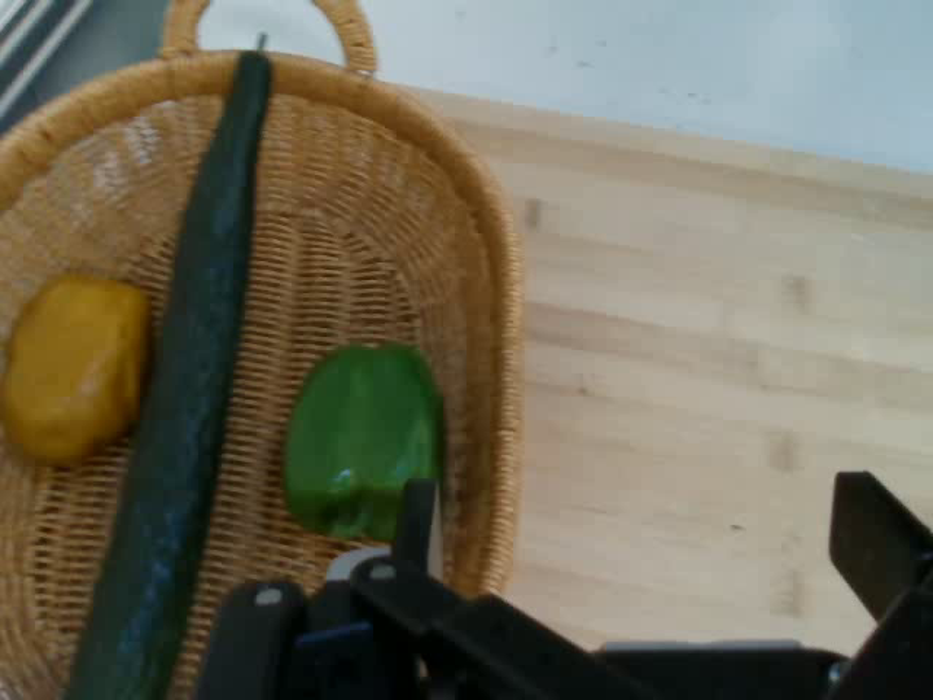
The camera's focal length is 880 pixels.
The distance separating the yellow pepper near (75, 368) and the green pepper near (360, 438) is roughly 13 cm.
Depth comparison of the long dark green cucumber near (182, 394) and the woven wicker basket near (481, 290): the farther is the woven wicker basket.
Looking through the camera, the yellow pepper near (75, 368) is about 37 cm away.
In the real scene, the woven wicker basket near (481, 290) and the bamboo cutting board near (700, 379) are separated by 13 cm, point to point.
